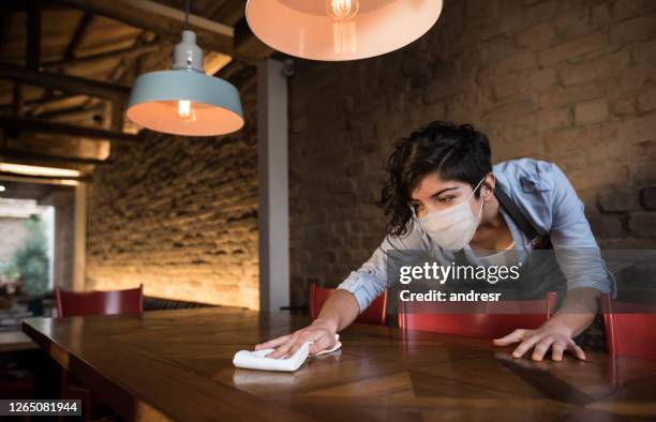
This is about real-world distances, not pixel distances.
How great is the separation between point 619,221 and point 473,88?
1086 millimetres

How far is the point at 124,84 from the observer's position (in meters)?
7.40

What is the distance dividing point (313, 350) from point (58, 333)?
108cm

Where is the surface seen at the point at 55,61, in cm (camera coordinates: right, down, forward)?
(-359, -197, 632)

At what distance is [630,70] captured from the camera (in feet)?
7.18

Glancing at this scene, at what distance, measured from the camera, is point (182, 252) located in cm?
574

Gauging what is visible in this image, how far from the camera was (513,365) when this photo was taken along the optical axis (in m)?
1.05

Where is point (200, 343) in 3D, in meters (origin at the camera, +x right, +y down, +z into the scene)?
(-0.38, 0.40, 1.44)

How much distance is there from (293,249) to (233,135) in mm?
1425

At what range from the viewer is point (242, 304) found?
4.60 meters

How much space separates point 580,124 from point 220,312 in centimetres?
206

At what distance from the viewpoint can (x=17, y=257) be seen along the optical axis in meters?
10.3

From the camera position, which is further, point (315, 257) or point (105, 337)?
point (315, 257)

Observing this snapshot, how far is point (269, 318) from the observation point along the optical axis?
7.03ft

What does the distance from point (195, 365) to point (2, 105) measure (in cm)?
836

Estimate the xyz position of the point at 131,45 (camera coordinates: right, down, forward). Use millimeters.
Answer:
(-2658, -2238, 6488)

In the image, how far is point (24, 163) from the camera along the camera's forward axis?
26.1 ft

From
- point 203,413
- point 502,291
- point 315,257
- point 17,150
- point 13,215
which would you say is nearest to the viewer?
point 203,413

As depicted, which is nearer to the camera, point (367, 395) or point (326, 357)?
point (367, 395)

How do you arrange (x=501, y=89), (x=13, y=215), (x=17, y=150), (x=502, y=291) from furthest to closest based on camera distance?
1. (x=13, y=215)
2. (x=17, y=150)
3. (x=501, y=89)
4. (x=502, y=291)

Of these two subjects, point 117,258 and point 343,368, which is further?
point 117,258

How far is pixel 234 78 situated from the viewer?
4852mm

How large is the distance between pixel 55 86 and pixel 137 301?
3.36 metres
